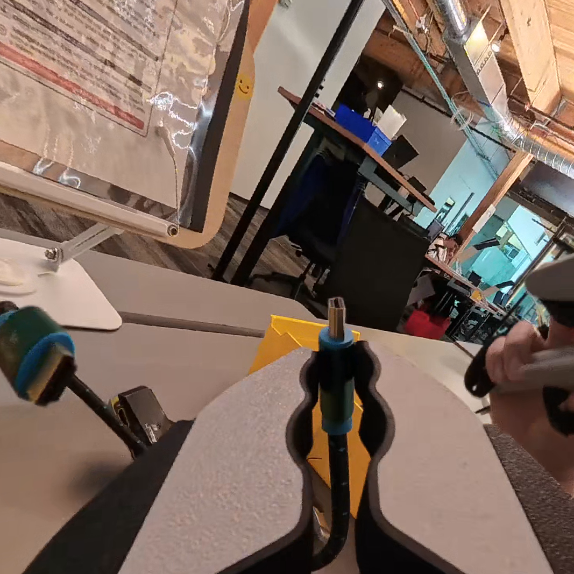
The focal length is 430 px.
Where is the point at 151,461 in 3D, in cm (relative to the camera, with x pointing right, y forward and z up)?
(-2.6, 8.2, -3.5)

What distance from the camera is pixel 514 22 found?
4644 millimetres

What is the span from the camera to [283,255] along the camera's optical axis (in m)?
4.93

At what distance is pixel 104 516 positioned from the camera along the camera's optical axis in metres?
0.07

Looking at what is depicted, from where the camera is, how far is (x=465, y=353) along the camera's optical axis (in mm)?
1917

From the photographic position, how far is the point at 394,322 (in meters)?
1.84

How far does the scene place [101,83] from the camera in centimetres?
43.3

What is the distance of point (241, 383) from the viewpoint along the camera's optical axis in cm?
10.6

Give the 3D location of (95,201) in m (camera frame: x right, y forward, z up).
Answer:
(-0.160, 0.426, 0.062)

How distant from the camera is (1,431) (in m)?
0.33

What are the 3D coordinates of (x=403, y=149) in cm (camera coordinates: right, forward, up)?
(80.7, 305.3, 84.0)

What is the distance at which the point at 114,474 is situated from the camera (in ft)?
1.10
